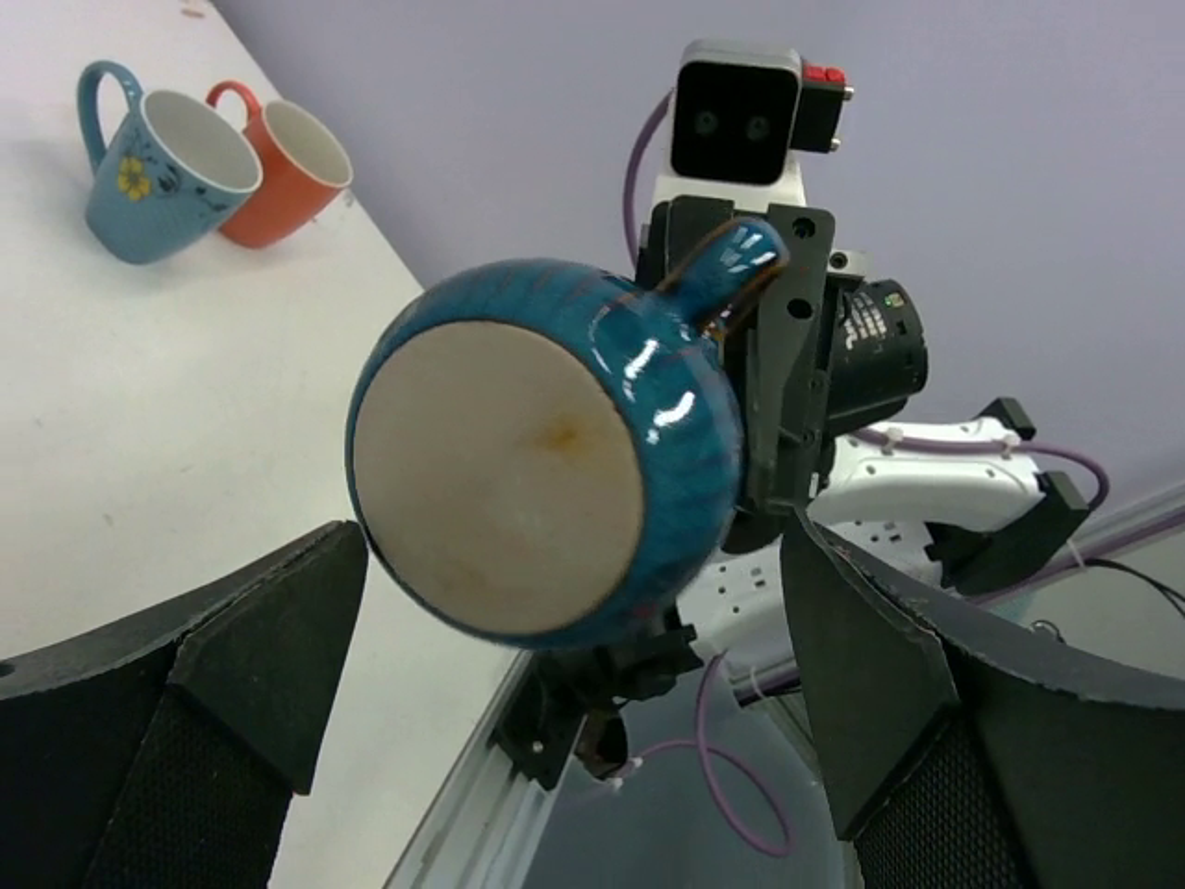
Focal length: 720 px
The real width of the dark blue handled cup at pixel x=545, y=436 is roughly 7.9 cm.
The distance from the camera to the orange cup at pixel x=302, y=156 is 60.4 cm.
